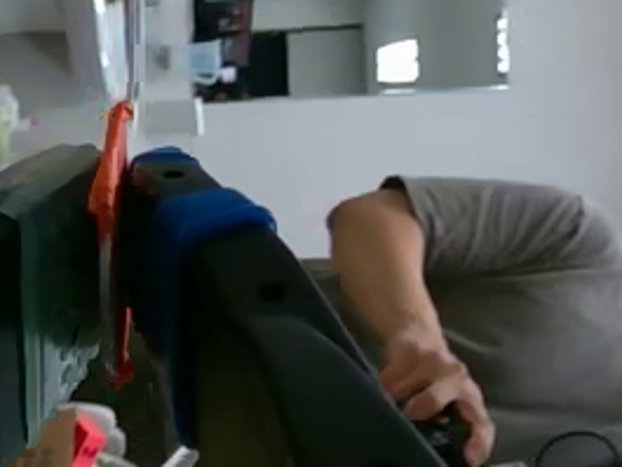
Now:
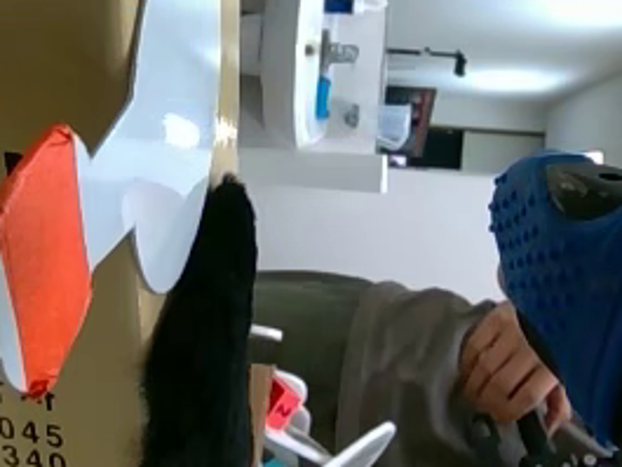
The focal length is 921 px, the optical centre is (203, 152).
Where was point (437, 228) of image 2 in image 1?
[263, 159]
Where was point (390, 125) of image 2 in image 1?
[202, 63]
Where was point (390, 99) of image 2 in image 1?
[199, 35]
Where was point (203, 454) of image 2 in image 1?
out of view
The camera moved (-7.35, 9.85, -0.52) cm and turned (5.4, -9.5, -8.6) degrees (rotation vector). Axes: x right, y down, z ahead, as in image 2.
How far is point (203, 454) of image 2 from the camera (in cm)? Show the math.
In image 1: out of view, so can't triangulate
Estimated depth ≈ 18.0 cm
